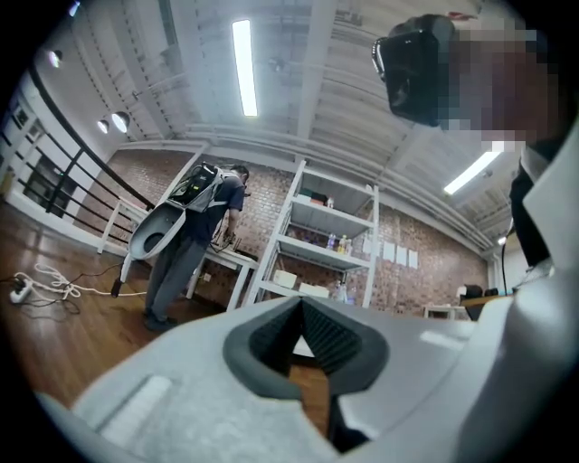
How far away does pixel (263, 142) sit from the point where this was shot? Approx. 203 cm.
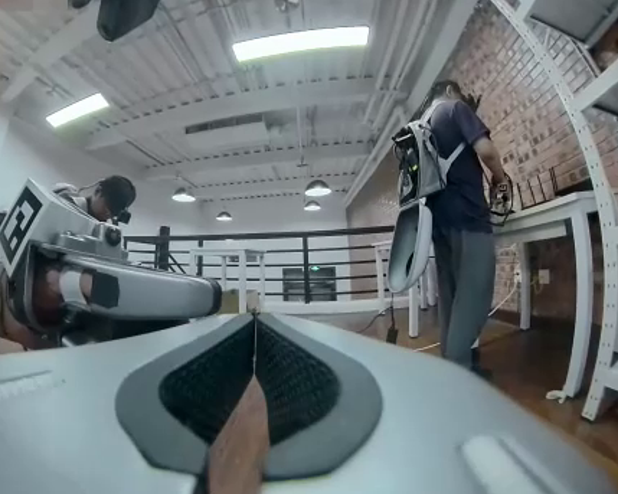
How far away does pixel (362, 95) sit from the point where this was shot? Approx. 248 cm.
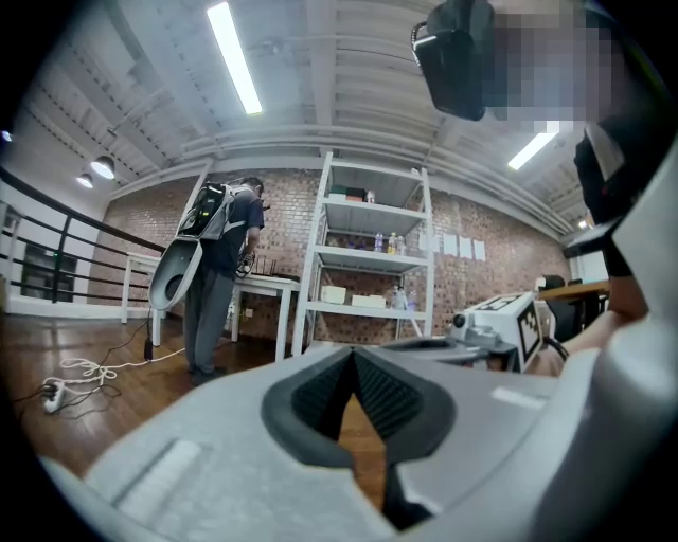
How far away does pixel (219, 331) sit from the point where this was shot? Approx. 82 cm.
